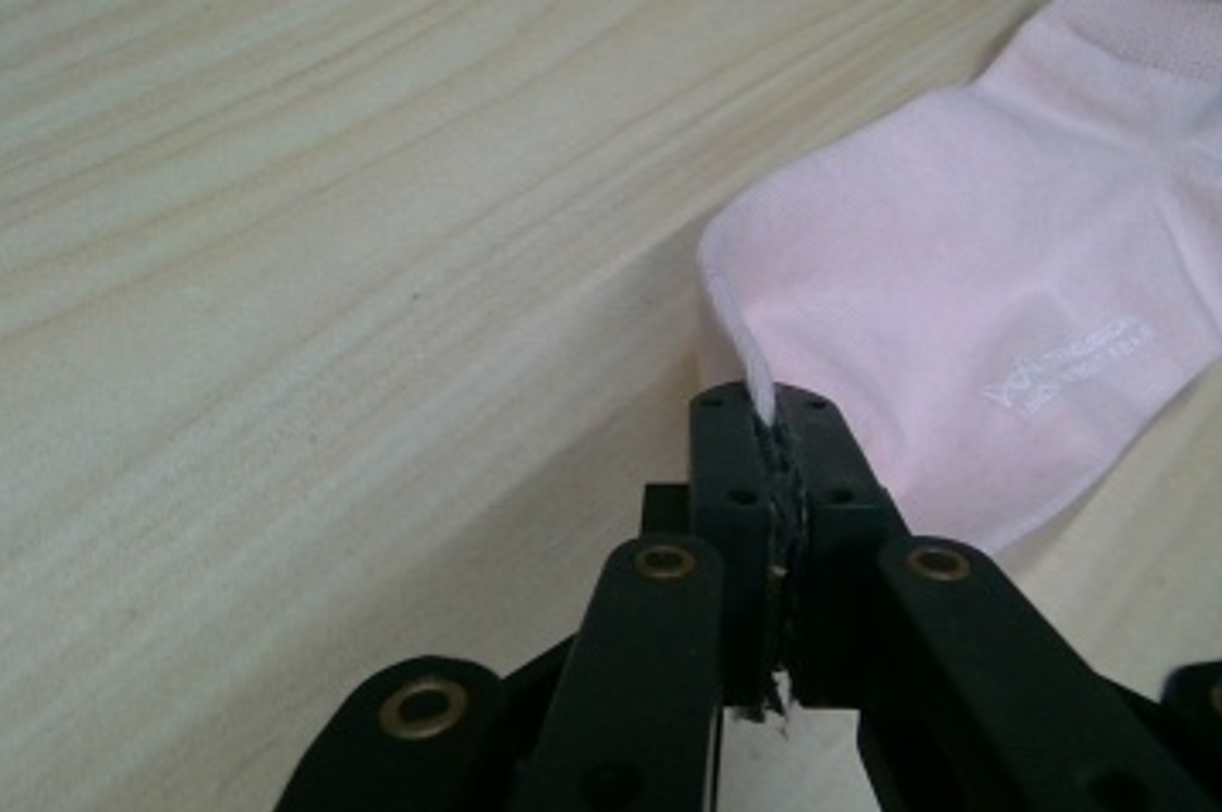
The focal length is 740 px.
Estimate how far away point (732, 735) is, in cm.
11.2
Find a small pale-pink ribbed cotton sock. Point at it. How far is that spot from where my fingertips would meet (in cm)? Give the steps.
Where the fingertips would meet: pixel (760, 452), depth ≈ 11.2 cm
Small pale-pink ribbed cotton sock: pixel (998, 267), depth ≈ 14.2 cm
Forward = object depth - fingertip depth = 14.2 - 11.2 = 3.0 cm
Right of the fingertips ≈ 4.9 cm
Down from the fingertips ≈ -3.4 cm
Distance = √(forward² + right² + down²) = √(3.0² + 4.9² + (-3.4)²) = 6.7 cm
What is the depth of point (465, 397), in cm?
12.1
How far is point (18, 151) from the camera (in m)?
0.118
